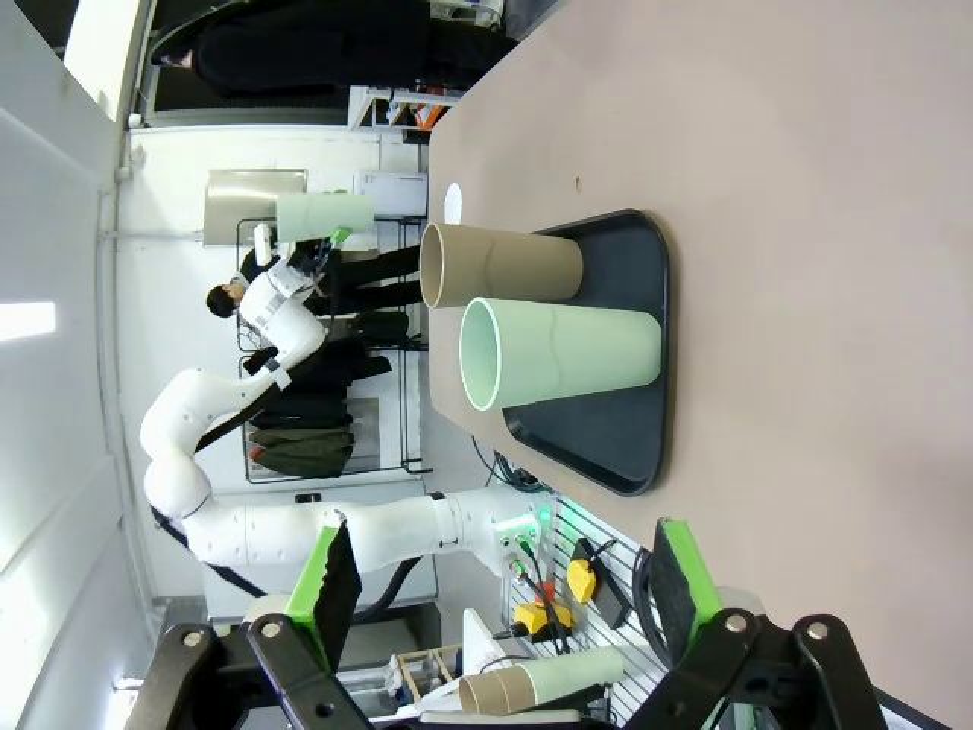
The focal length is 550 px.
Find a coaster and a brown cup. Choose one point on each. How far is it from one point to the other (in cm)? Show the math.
Coaster: at (453, 198), depth ≈ 94.7 cm
Brown cup: at (502, 262), depth ≈ 52.4 cm
Offset in the image plane ≈ 22.6 cm
Depth offset = 94.7 − 52.4 = 42.3 cm
Distance = √(offset in the image plane² + depth offset²) = √(22.6² + 42.3²) = 48.0 cm
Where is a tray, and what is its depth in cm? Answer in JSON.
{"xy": [624, 441], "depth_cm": 51.9}
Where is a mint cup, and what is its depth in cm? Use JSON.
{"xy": [563, 352], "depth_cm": 40.7}
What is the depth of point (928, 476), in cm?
23.5
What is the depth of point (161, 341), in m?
3.630
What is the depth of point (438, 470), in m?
4.170
